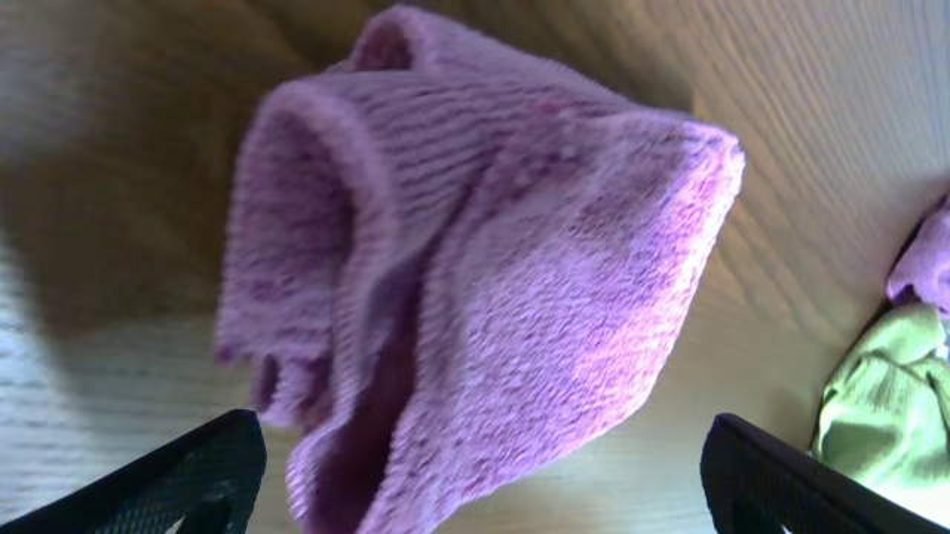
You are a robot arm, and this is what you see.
Q1. For the fingertips to meet the cloth located at (x=480, y=208), what sideways, vertical and forward/back shift is required, in m? Positive means left and down and forward.
A1. -0.001, -0.046, 0.004

